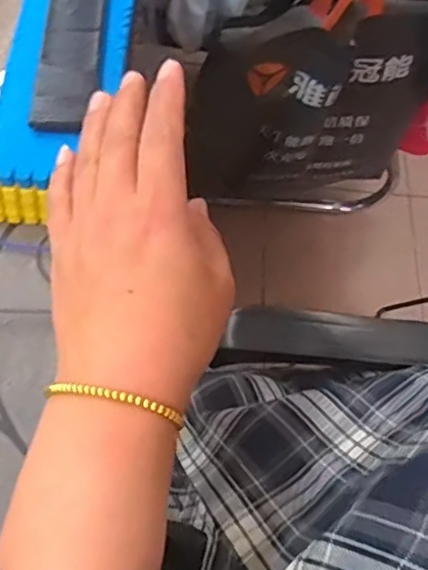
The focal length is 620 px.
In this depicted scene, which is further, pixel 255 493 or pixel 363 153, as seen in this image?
pixel 363 153

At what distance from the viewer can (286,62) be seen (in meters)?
0.776

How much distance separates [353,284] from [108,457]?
1.033m

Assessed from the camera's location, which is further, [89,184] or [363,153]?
[363,153]

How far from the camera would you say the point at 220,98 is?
43.73 inches

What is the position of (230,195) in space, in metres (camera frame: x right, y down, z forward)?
(0.031, -0.175, 1.195)

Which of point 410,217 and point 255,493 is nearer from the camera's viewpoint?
point 255,493

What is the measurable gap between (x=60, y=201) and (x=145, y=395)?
0.115 meters

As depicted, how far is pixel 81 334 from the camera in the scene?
0.267 metres

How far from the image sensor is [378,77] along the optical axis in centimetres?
81.5

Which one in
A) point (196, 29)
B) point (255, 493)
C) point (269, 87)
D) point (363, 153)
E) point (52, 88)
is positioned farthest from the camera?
point (363, 153)

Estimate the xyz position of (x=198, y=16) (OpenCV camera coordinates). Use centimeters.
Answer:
(-1.7, -30.8, 69.5)

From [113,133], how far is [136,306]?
9.6 cm

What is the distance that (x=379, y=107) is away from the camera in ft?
2.831

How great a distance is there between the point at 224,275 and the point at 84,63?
0.214 m

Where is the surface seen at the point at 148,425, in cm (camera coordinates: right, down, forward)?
(-2.6, 5.5, 24.8)

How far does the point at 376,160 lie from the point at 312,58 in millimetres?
260

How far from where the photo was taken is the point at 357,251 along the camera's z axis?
1230 mm

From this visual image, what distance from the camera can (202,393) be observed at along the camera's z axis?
463 millimetres

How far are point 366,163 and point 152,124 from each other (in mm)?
746

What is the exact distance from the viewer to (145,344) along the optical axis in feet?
0.845

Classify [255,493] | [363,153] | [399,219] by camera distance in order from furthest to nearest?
[399,219] → [363,153] → [255,493]

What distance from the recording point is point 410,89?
84.2cm
